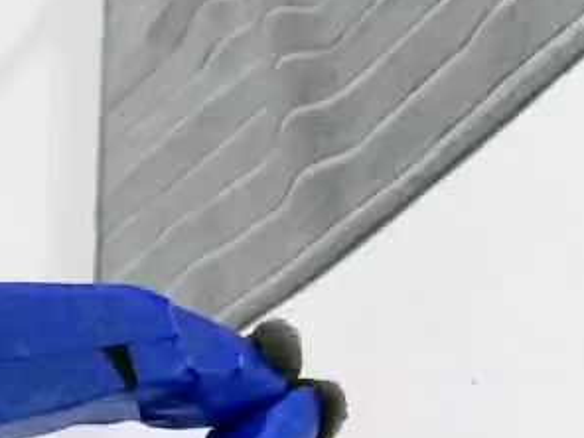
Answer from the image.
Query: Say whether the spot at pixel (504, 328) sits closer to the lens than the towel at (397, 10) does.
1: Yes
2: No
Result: 1
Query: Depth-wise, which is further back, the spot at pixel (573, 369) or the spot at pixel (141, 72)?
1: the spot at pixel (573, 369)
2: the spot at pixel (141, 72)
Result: 2
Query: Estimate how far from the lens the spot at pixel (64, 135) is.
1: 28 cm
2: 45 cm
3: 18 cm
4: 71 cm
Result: 2
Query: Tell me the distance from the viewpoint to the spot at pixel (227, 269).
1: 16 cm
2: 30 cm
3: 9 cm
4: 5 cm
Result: 2
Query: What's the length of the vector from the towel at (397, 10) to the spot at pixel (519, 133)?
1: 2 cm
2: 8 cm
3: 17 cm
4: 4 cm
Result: 2
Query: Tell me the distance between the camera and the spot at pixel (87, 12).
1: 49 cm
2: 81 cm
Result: 1
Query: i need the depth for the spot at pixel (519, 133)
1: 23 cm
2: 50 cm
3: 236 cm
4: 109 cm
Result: 1
